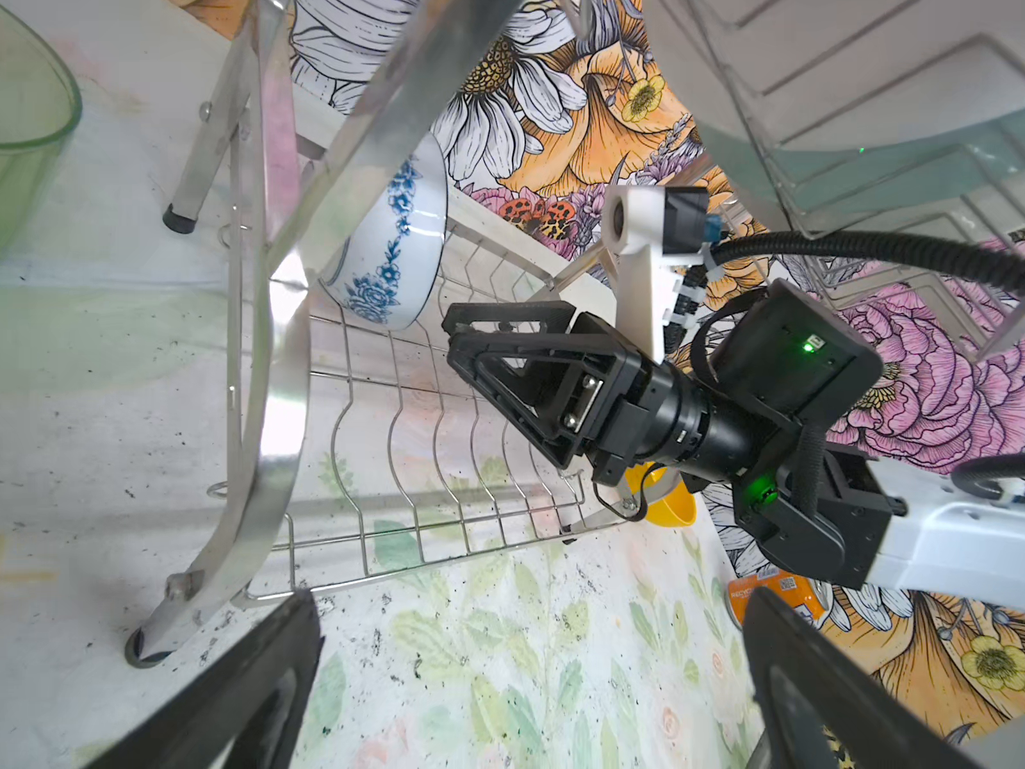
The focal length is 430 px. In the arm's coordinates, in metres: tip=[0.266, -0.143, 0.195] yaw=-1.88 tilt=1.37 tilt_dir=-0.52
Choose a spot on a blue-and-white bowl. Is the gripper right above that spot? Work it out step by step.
Blue-and-white bowl: pixel (380, 273)
Going straight down, the gripper lands at: (215, 740)
Error right in the image ~ -0.039 m (measured parallel to the ground, though from here the point appears right of the landing spot)
Error up in the image ~ 0.169 m
Image right, in the arm's axes = (cos(yaw), sin(yaw)) = (cos(-1.88), sin(-1.88)) = (-0.304, -0.953)
Image up, in the arm's axes = (-sin(yaw), cos(yaw)) = (0.953, -0.304)
Move = error right * image right + error up * image up = -0.039 * (-0.304, -0.953) + 0.169 * (0.953, -0.304) = (0.173, -0.014) m
New position = tip + move = (0.266, -0.143) + (0.173, -0.014) = (0.439, -0.157) m
Length of the move = sqrt(0.173**2 + (-0.014)**2) = 0.174 m
Lined up (within 0.02 m)? 0.174 >= 0.02, so no
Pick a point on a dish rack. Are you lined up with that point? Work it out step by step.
Dish rack: pixel (432, 489)
Going straight down, the gripper lands at: (215, 740)
Error right in the image ~ 0.080 m
Error up in the image ~ 0.147 m
Image right, in the arm's axes = (cos(yaw), sin(yaw)) = (cos(-1.88), sin(-1.88)) = (-0.304, -0.953)
Image up, in the arm's axes = (-sin(yaw), cos(yaw)) = (0.953, -0.304)
Move = error right * image right + error up * image up = 0.080 * (-0.304, -0.953) + 0.147 * (0.953, -0.304) = (0.116, -0.121) m
New position = tip + move = (0.266, -0.143) + (0.116, -0.121) = (0.382, -0.264) m
Length of the move = sqrt(0.116**2 + (-0.121)**2) = 0.168 m
Lined up (within 0.02 m)? 0.168 >= 0.02, so no
